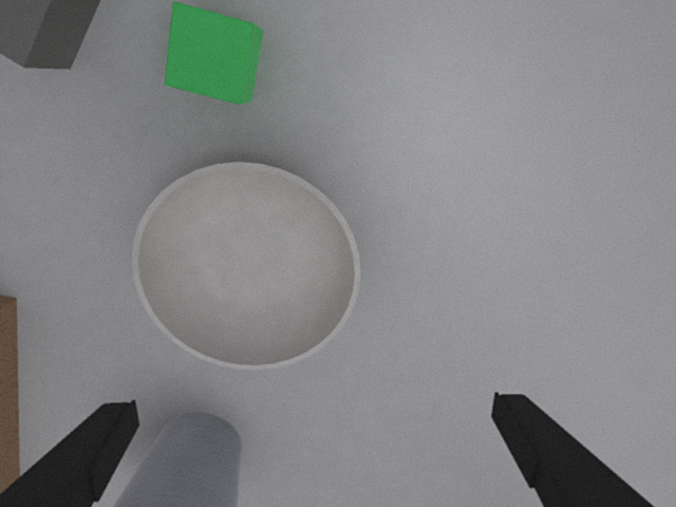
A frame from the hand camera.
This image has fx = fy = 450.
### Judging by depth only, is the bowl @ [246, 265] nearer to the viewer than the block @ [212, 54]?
Nope

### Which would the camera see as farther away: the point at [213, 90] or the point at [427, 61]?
The point at [427, 61]

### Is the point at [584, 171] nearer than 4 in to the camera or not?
Nope

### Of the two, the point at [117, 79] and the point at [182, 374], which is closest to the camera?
The point at [117, 79]

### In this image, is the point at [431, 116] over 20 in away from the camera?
Nope

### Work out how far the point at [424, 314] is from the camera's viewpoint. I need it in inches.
10.8 in

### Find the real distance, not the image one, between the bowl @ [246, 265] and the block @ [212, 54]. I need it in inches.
4.4 in

